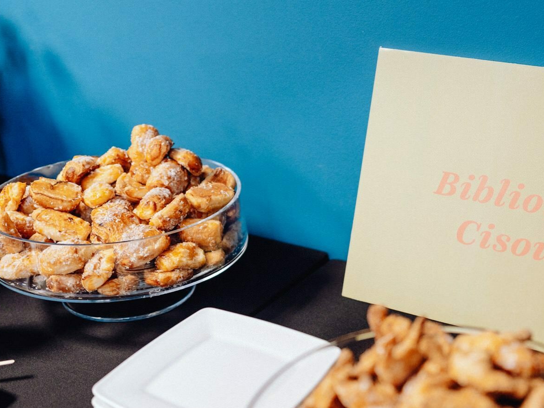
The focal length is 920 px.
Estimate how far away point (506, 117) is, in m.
0.963
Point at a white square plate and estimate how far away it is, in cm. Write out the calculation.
Position in the image: (208, 374)
Opposite edges: (96, 395), (338, 349)
Size in pixels = sqrt((338 - 96)^2 + (395 - 349)^2) = 246 px
True size ≈ 22.6 cm
Distance from the camera = focal length * true size / size in pixels = 920 * 22.6 / 246 = 84.5 cm
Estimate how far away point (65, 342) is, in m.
1.009
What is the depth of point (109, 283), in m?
0.979
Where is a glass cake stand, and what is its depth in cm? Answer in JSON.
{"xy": [128, 278], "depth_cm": 98.3}
